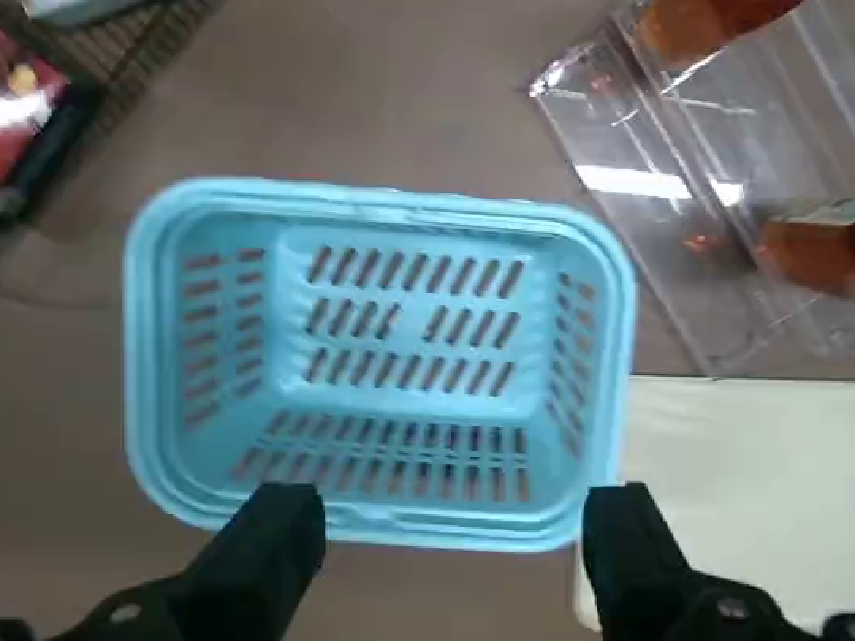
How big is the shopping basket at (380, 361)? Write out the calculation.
True size ≈ 32.3 cm
Edges: (123, 344), (625, 387)
Size in the image = sqrt((625 - 123)^2 + (387 - 344)^2) = 504 px
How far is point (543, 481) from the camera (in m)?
0.46
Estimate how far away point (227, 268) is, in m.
0.47
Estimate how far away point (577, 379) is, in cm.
46.6
